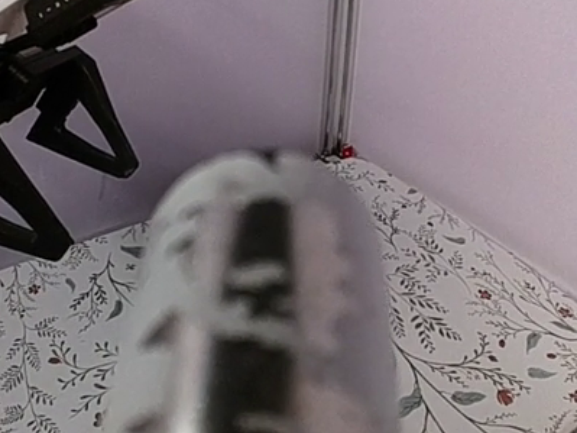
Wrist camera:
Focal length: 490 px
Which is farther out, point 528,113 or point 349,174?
Point 349,174.
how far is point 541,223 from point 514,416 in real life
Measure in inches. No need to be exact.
10 in.
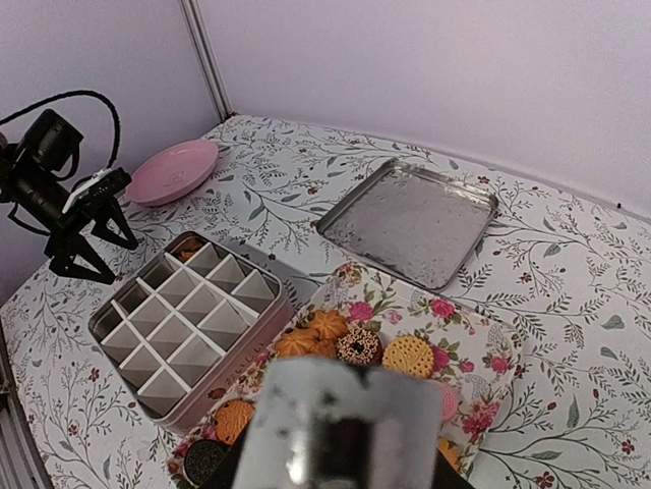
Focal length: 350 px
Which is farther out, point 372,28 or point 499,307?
Point 372,28.
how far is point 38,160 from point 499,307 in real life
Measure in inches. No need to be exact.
22 in.
